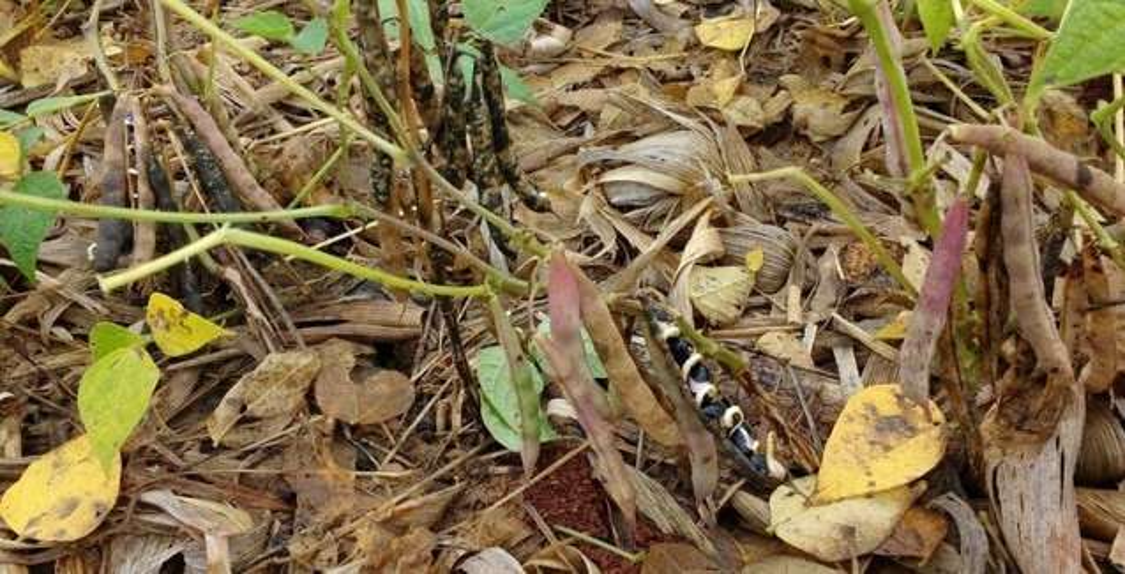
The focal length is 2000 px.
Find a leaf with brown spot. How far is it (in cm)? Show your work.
Position in the image: (880, 444)
Opposite edges: (816, 486), (936, 407)
Apparent size = √((936 - 816)² + (486 - 407)²) = 144 px
Actual size ≈ 5.7 cm
Depth = focal length × actual size / apparent size = 2000 × 5.7 / 144 = 79.2 cm
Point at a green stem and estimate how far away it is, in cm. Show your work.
Position in the image: (285, 251)
Opposite edges: (98, 279), (486, 287)
Apparent size = √((486 - 98)² + (287 - 279)²) = 388 px
Actual size ≈ 13.6 cm
Depth = focal length × actual size / apparent size = 2000 × 13.6 / 388 = 70.1 cm
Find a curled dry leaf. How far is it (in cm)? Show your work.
Position in the image: (836, 520)
Opposite edges: (772, 521), (901, 516)
Apparent size = √((901 - 772)² + (521 - 516)²) = 129 px
Actual size ≈ 5.1 cm
Depth = focal length × actual size / apparent size = 2000 × 5.1 / 129 = 79.1 cm
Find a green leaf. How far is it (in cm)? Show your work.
Position in the image: (115, 398)
Opposite edges: (94, 454), (135, 347)
Apparent size = √((135 - 94)² + (454 - 347)²) = 115 px
Actual size ≈ 4.2 cm
Depth = focal length × actual size / apparent size = 2000 × 4.2 / 115 = 73.0 cm
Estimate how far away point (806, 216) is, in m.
0.972
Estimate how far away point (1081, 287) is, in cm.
76.9
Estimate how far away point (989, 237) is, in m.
0.712
